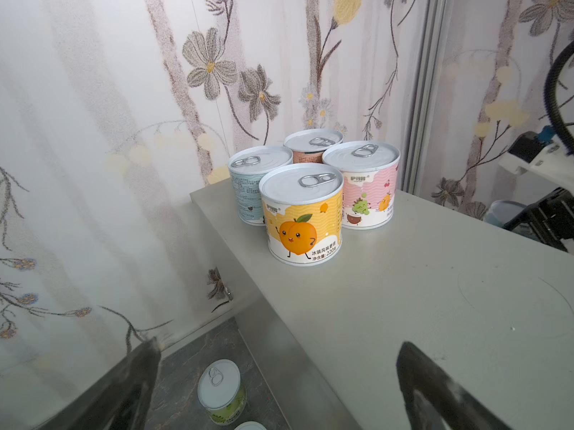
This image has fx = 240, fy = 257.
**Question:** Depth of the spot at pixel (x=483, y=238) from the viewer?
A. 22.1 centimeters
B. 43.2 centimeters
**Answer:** A

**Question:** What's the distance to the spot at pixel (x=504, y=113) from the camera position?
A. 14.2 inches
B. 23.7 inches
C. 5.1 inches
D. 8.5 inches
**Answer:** B

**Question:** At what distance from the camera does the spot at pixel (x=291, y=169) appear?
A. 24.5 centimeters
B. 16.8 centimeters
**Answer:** A

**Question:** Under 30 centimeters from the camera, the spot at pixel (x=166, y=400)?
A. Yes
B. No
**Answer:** B

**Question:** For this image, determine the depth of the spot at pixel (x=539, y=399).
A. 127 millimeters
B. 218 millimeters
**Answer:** A

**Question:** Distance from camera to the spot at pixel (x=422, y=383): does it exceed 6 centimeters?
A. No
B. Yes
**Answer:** B

